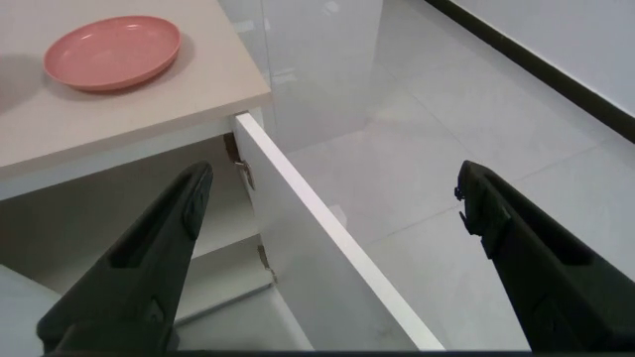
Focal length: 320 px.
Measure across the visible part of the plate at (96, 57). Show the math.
Actual size ≈ 16.3 cm
Edge pixels: (45, 68), (180, 41)
Size in pixels = √((180 − 45)² + (68 − 41)²) = 138 px
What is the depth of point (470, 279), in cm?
99.3
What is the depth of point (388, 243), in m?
1.06
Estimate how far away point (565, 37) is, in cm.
135.7
